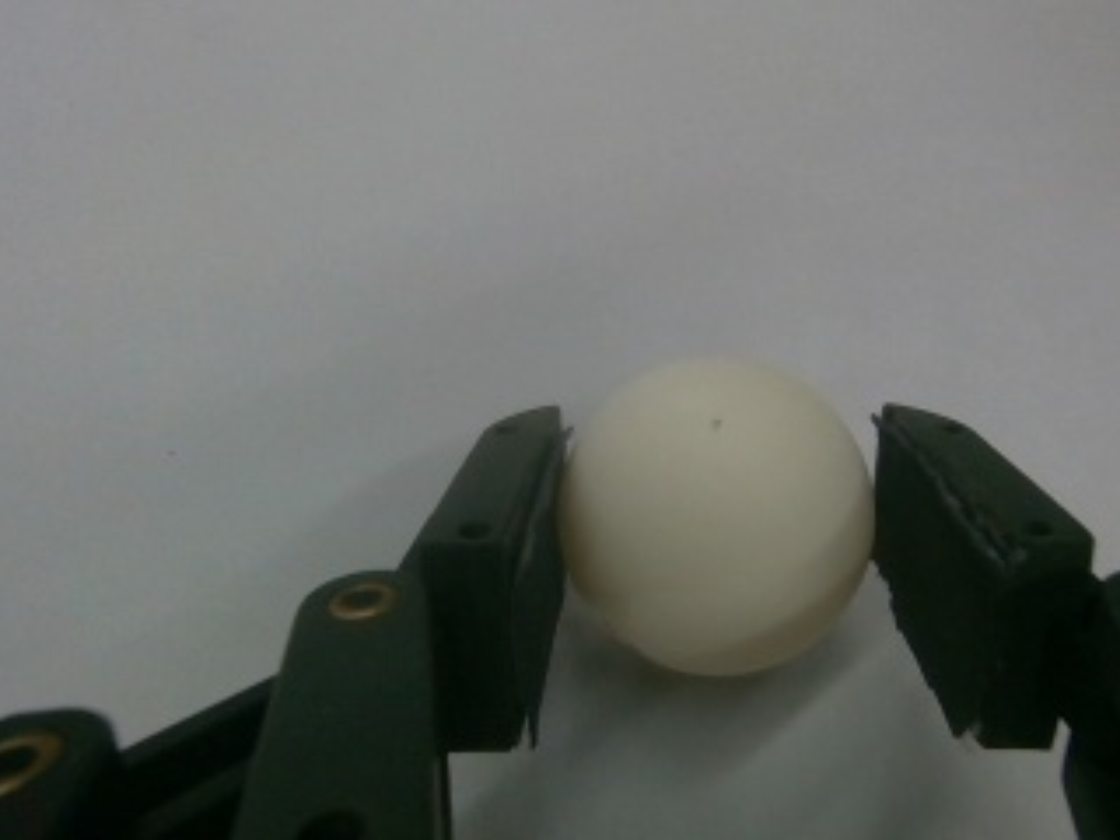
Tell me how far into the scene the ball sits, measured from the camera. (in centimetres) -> ~6.7 cm.
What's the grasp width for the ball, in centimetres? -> ~3.2 cm.
